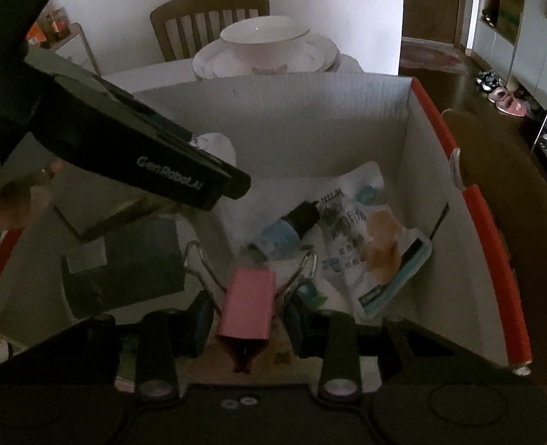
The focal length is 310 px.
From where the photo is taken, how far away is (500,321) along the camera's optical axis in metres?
0.10

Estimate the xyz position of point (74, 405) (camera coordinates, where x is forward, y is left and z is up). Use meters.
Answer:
(0.042, 0.036, -0.034)

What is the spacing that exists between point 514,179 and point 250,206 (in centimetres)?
28.1

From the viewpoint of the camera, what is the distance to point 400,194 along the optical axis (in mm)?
265

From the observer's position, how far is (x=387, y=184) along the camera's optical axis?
27.9cm

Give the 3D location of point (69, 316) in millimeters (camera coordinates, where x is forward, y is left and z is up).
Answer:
(179, 143, -67)

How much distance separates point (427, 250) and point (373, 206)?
2.49 inches

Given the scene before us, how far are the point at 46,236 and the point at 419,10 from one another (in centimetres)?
299.3

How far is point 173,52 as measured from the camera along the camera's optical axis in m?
1.04

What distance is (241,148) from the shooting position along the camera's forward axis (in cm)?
27.2

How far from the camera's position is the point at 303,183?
29.0cm

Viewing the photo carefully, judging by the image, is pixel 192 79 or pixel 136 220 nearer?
pixel 136 220

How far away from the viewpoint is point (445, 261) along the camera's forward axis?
0.17 metres

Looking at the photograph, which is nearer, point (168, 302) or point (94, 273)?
point (94, 273)

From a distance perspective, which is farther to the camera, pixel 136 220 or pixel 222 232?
pixel 222 232

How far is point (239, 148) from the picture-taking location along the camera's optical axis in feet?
0.89

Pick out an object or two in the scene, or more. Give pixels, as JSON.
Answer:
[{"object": "pink binder clip", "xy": [248, 308]}]

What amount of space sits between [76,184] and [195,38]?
1059 mm
